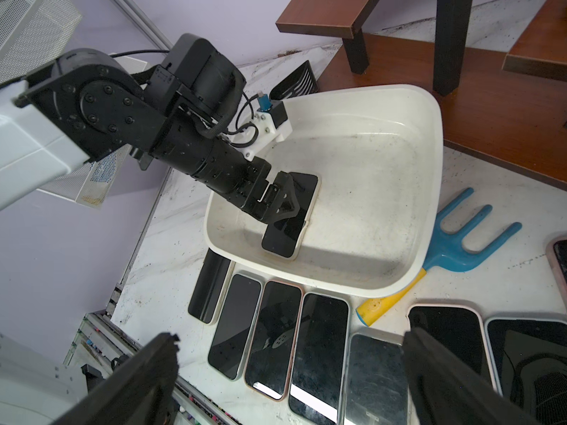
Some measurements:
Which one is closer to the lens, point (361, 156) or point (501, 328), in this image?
point (501, 328)
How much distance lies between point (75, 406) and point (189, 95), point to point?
The distance is about 236 millimetres.
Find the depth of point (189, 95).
It's about 236 millimetres away.
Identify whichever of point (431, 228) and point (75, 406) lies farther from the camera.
Point (431, 228), it's more distant.
